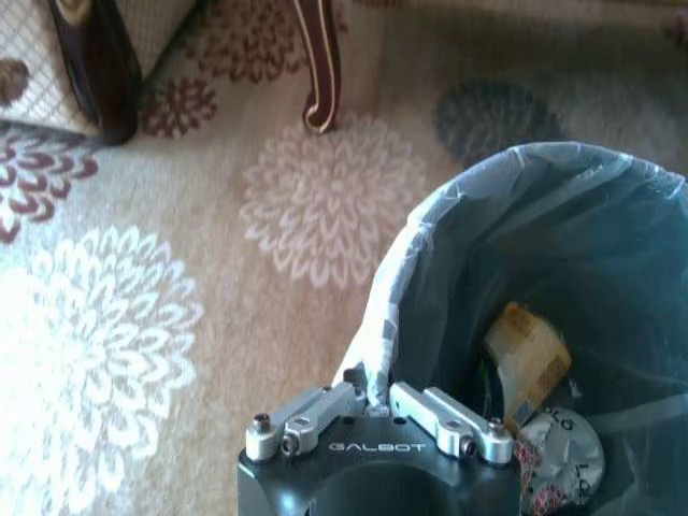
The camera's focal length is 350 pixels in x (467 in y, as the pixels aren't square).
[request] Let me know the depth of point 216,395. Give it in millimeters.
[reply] around 599 millimeters
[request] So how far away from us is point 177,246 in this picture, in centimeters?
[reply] around 75 centimeters
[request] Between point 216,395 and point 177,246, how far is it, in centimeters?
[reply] around 28 centimeters
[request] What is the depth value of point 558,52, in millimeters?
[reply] around 1127 millimeters
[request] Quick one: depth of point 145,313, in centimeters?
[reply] around 67 centimeters
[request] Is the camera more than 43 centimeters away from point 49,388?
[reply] yes
